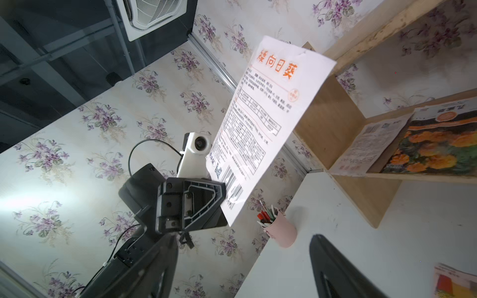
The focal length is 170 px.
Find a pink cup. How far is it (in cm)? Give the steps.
Location: (280, 231)
Edge pixels: (273, 222), (294, 241)
Apparent size = sqrt((294 - 273)^2 + (241 - 222)^2) = 28 px
Actual size: about 11.5 cm
Depth = focal length * actual size / apparent size = 170 * 11.5 / 28 = 69.8 cm
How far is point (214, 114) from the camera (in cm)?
86.1
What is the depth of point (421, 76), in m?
0.436
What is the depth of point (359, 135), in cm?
44.6
